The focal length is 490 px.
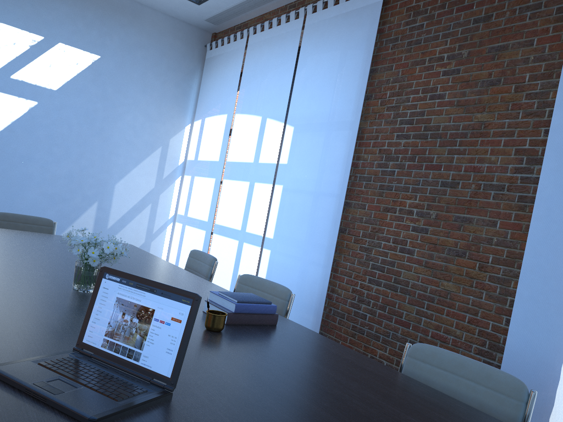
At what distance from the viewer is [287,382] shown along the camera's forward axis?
63.4 inches

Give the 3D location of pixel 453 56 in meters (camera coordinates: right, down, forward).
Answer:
(1.41, -1.43, 4.01)

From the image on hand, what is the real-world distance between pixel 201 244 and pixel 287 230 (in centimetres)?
199

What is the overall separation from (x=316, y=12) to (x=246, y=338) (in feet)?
14.9

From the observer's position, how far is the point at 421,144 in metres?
4.15

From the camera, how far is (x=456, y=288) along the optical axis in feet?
12.1

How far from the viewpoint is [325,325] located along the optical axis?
4796 millimetres

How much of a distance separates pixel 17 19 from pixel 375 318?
19.0ft

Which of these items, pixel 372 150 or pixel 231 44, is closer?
pixel 372 150

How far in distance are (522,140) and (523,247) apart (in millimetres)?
764

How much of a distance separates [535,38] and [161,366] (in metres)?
3.48

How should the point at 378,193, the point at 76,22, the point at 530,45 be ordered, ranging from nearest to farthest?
the point at 530,45 < the point at 378,193 < the point at 76,22

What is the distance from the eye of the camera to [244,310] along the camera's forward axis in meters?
2.26

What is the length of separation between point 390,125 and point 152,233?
178 inches

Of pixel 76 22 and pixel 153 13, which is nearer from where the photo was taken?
pixel 76 22

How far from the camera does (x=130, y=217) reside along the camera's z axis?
24.3 ft

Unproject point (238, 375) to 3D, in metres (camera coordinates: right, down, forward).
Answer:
(-0.14, 0.47, 1.58)

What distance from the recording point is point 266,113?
6.04m

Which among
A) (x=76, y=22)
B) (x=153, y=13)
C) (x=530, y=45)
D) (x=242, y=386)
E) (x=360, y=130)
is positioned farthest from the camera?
(x=153, y=13)

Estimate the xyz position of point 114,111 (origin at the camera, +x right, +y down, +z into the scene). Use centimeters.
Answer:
(-243, -173, 708)

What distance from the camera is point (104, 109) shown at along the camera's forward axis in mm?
6996

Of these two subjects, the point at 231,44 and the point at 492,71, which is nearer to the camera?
the point at 492,71

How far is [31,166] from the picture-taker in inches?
258
